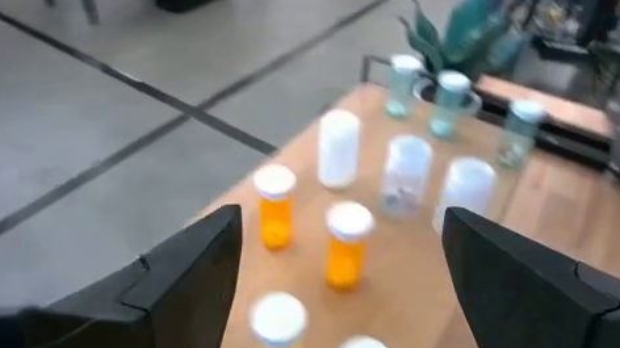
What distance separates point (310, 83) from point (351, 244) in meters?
2.299

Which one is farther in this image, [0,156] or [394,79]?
[0,156]

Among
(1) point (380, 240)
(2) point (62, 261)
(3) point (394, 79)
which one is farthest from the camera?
(2) point (62, 261)

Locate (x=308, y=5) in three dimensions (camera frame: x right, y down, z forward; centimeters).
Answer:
(-1.6, -137.1, 340.5)

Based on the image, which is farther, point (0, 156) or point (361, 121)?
point (0, 156)

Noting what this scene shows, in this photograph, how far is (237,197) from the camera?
35.9 cm

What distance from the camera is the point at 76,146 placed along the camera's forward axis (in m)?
1.999

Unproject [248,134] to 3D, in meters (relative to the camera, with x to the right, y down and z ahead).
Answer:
(-0.301, -0.196, 2.098)

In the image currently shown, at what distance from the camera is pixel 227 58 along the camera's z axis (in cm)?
271.2

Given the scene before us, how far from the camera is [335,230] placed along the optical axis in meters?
0.256

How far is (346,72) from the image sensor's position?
258.6 centimetres

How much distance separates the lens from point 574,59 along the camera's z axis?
2.345m

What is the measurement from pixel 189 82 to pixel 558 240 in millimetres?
2282

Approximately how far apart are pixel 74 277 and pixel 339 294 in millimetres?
1450

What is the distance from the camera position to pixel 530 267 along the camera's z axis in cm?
7.4

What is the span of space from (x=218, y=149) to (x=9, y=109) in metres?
1.181

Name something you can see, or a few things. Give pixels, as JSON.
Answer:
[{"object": "clear greenish bottles", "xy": [452, 101]}]

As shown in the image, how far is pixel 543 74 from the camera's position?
92.53 inches
